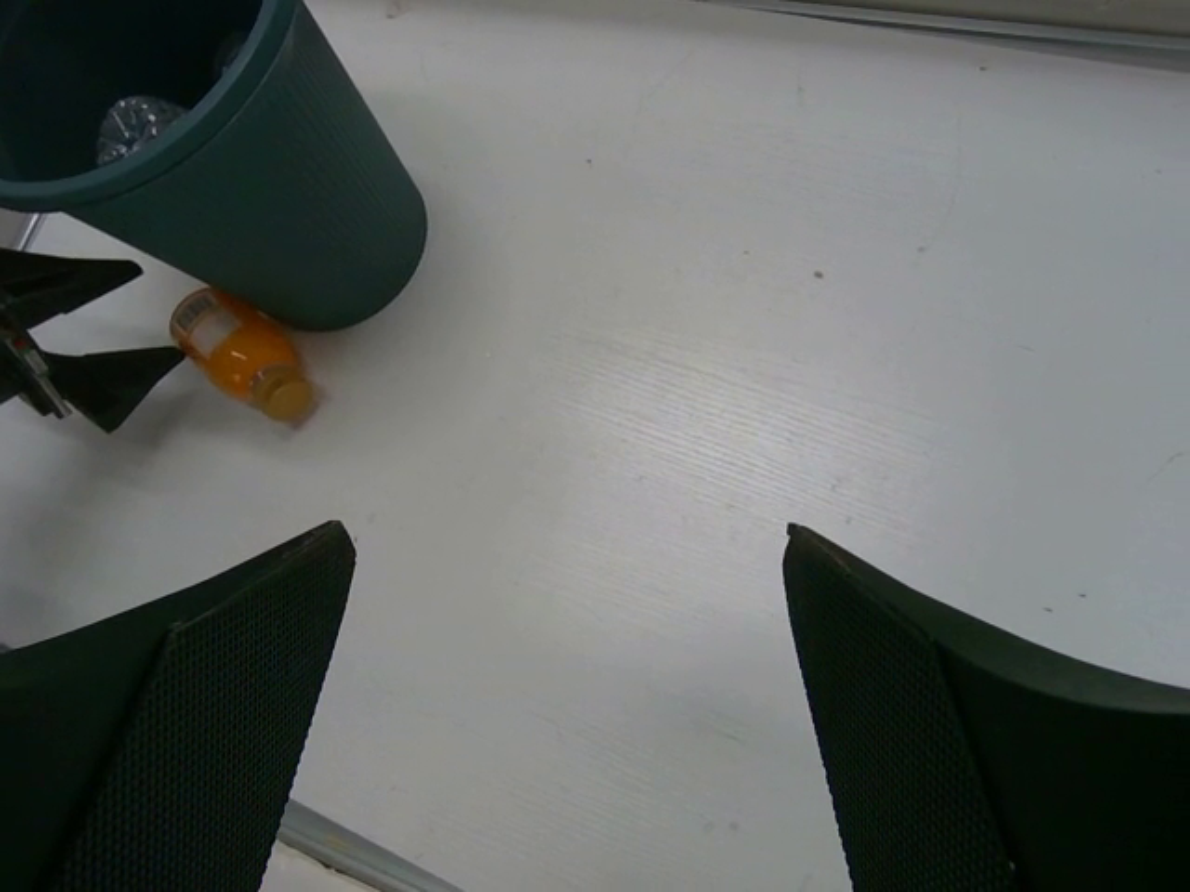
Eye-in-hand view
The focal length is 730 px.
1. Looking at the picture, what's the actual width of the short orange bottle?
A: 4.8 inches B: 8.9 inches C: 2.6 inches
C
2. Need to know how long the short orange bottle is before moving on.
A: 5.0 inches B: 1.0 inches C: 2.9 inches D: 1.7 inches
A
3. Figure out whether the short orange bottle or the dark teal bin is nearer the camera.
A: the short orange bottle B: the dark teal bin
B
